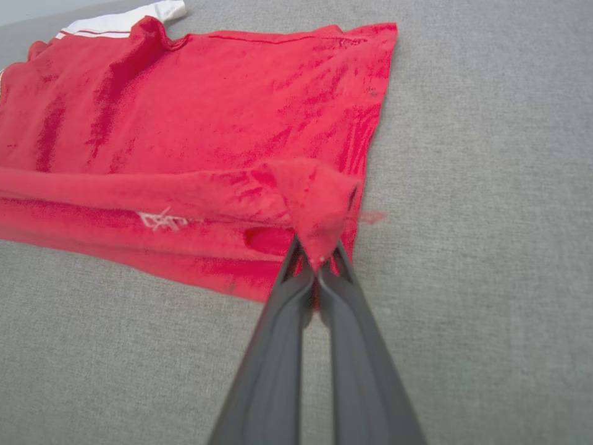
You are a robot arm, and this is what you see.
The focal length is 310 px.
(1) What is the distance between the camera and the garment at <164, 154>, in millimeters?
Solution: Approx. 233 millimeters.
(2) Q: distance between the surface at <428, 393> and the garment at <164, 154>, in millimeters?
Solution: Approx. 234 millimeters.
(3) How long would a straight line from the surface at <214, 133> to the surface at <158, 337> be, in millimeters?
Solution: Approx. 147 millimeters.
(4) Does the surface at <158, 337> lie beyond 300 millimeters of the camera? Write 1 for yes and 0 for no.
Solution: 0
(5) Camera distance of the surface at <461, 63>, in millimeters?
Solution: Approx. 221 millimeters.
